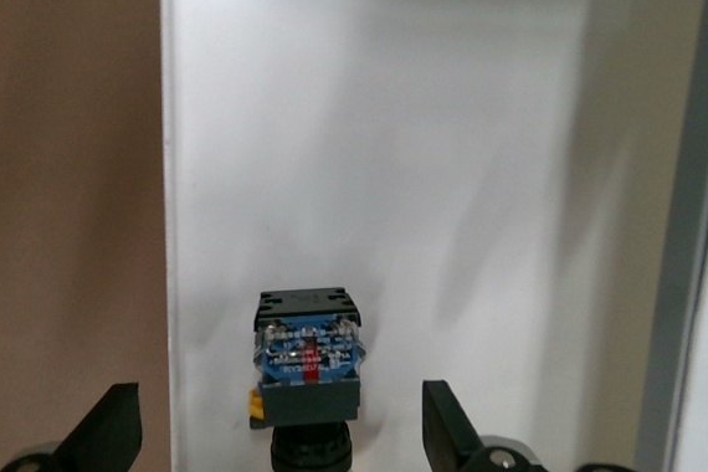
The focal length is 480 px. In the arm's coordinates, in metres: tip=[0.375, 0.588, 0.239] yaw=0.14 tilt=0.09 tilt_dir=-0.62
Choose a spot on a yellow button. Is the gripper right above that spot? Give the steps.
Yellow button: pixel (308, 393)
Going straight down, the gripper lands at: (281, 390)
Gap right in the picture ≈ 0.009 m
Gap up in the picture ≈ 0.005 m
Picture right, in the arm's axes = (cos(yaw), sin(yaw)) = (cos(0.14), sin(0.14)) = (0.990, 0.140)
Picture up, in the arm's axes = (-sin(yaw), cos(yaw)) = (-0.140, 0.990)
Move = gap right · picture right + gap up · picture up = 0.009 · (0.990, 0.140) + 0.005 · (-0.140, 0.990) = (0.008, 0.006) m
Goal = tip + move = (0.375, 0.588) + (0.008, 0.006) = (0.383, 0.594) m
Distance to move = √(0.008² + 0.006²) = 0.010 m
Lined up (within 0.02 m)? 0.010 < 0.02, so yes
